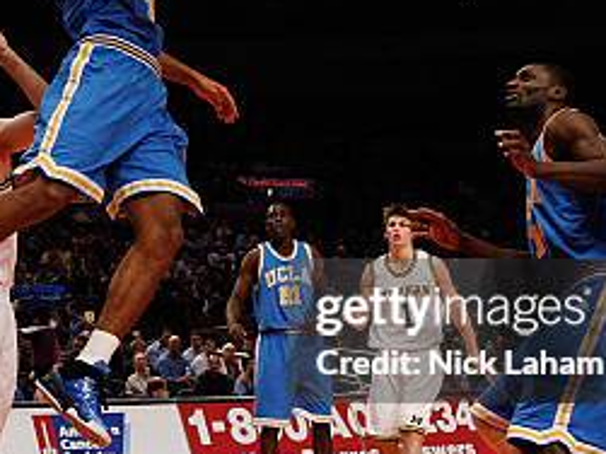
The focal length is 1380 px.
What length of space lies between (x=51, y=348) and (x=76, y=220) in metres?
10.2

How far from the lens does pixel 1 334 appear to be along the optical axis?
566cm

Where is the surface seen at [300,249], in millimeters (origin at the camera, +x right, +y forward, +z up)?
(-22, 10155, -166)

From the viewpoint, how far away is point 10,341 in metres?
5.76

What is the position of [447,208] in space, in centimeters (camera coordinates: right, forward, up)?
(306, 2995, 40)

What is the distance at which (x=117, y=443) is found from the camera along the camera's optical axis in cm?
1454

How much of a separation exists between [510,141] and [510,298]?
56.3 ft

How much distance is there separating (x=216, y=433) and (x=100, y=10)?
10.9 m

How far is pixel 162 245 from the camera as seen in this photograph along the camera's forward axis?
15.8 ft

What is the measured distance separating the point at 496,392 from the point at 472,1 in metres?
24.8

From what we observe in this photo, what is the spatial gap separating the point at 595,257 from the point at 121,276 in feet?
6.07

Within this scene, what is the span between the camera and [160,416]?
15018mm

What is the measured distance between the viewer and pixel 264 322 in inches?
393

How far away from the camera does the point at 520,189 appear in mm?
30898

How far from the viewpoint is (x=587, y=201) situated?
545 cm

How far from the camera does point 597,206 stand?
17.9ft

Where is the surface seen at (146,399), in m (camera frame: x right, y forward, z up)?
(-1.71, 15.09, -1.88)
